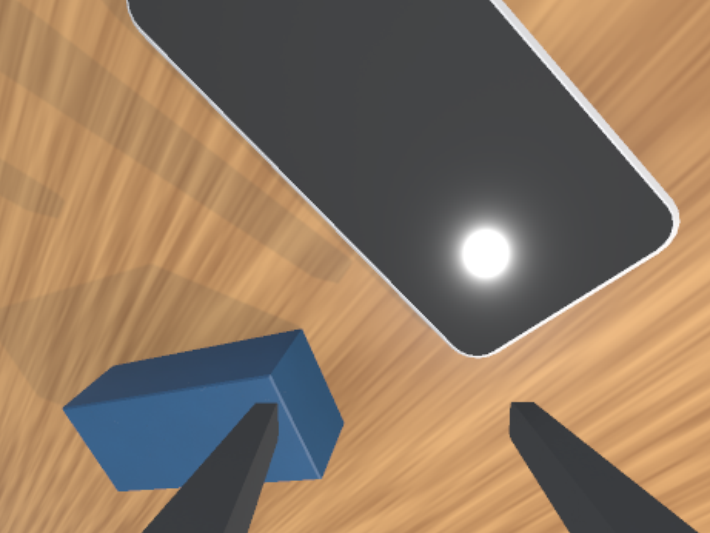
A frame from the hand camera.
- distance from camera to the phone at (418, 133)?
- approx. 12.7 cm
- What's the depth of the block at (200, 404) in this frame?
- approx. 16.4 cm
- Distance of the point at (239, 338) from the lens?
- approx. 18.6 cm
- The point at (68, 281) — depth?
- approx. 19.8 cm
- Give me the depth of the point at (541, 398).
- approx. 16.1 cm
